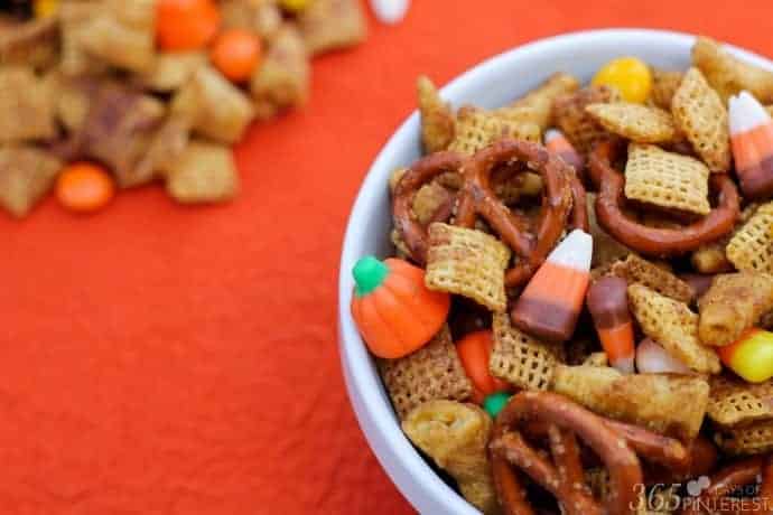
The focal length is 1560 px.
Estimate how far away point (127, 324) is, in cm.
41.6
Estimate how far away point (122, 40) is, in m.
0.428
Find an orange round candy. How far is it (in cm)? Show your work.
Position in the image: (84, 187)
Opposite edges: (56, 187), (114, 188)
Span in pixels = sqrt((114 - 56)^2 + (188 - 187)^2) = 58 px
Actual span: about 1.6 cm
Distance from the camera = focal length * actual span / span in pixels = 1560 * 1.6 / 58 = 43.0 cm
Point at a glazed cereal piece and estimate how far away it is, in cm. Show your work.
Position in the image: (639, 398)
Opposite edges: (553, 380), (705, 412)
Span in pixels = sqrt((705 - 553)^2 + (412 - 380)^2) = 155 px
Actual span: about 2.9 cm
Distance from the camera = focal length * actual span / span in pixels = 1560 * 2.9 / 155 = 29.2 cm
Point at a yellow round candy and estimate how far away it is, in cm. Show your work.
Position in the image: (626, 78)
Opposite edges: (598, 69), (651, 86)
Span in pixels = sqrt((651 - 598)^2 + (86 - 69)^2) = 56 px
Actual span: about 1.2 cm
Distance from the camera = focal length * actual span / span in pixels = 1560 * 1.2 / 56 = 33.4 cm
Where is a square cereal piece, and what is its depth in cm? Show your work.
Position in the image: (702, 120)
Opposite edges: (685, 74), (722, 171)
Span in pixels = sqrt((722 - 685)^2 + (171 - 74)^2) = 104 px
Actual span: about 2.2 cm
Distance from the camera = focal length * actual span / span in pixels = 1560 * 2.2 / 104 = 33.0 cm
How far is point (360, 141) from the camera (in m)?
0.452
